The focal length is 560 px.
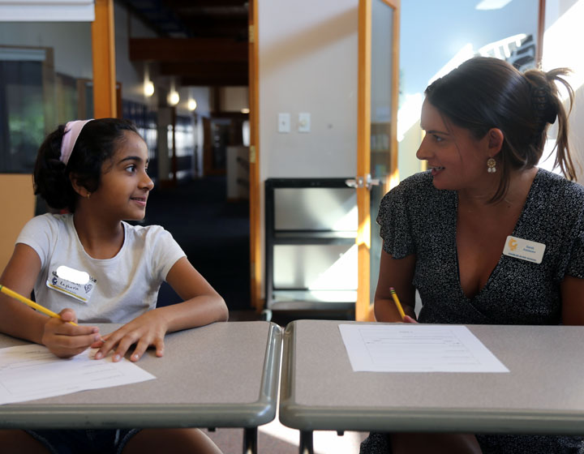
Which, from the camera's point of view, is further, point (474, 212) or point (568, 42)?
point (568, 42)

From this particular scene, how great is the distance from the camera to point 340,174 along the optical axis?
3906mm

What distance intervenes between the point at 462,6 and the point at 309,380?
3.02 metres

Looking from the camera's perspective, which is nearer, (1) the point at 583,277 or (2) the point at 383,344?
(2) the point at 383,344

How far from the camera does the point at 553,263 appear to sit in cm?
133

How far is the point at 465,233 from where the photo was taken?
1463 millimetres

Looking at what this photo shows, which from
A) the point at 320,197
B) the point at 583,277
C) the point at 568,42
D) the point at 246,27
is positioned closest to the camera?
the point at 583,277

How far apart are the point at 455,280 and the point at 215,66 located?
12227 mm

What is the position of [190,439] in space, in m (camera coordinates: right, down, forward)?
(-0.20, 0.42, 1.11)

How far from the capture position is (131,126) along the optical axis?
1.60 metres

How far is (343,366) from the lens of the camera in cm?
95

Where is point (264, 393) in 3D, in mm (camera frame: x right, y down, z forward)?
(-42, 250, 844)

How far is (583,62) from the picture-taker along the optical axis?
2.89m

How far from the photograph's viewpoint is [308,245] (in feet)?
12.6

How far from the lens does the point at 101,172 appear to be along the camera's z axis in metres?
1.51

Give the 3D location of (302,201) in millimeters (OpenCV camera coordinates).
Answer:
(71, -178, 3930)

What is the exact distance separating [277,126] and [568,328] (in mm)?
2922

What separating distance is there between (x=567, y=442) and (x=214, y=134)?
19.9 m

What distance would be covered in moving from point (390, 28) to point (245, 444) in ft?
9.44

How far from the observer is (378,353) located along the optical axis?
1.02 m

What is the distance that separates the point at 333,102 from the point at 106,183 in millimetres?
2571

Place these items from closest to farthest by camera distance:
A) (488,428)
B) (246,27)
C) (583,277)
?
(488,428) < (583,277) < (246,27)

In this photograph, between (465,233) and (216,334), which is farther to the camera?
(465,233)
